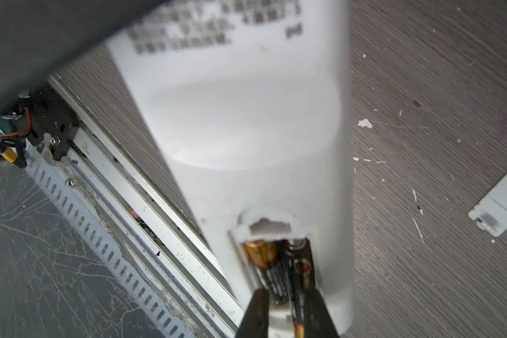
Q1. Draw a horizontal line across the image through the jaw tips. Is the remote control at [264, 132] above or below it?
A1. Above.

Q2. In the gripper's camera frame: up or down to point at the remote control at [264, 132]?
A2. Up.

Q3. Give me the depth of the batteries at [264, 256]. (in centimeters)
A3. 9.3 cm.

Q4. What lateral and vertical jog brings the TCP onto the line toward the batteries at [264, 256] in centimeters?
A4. Left 0.6 cm, up 1.4 cm.

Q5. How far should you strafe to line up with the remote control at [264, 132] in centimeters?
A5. Left 0.4 cm.

